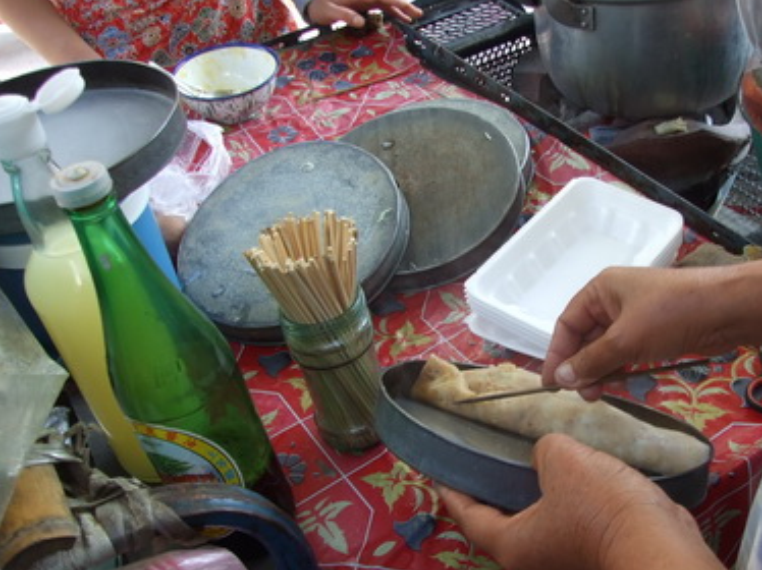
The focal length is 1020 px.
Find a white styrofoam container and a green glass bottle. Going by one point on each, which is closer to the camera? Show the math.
White styrofoam container: pixel (567, 255), depth ≈ 89.1 cm
Green glass bottle: pixel (166, 353), depth ≈ 62.3 cm
Compare the depths: 62.3 < 89.1
Answer: green glass bottle
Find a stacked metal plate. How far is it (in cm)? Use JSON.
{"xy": [276, 202], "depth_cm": 89.4}
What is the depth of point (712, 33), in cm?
112.1
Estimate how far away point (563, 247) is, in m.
0.893
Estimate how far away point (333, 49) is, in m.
1.237
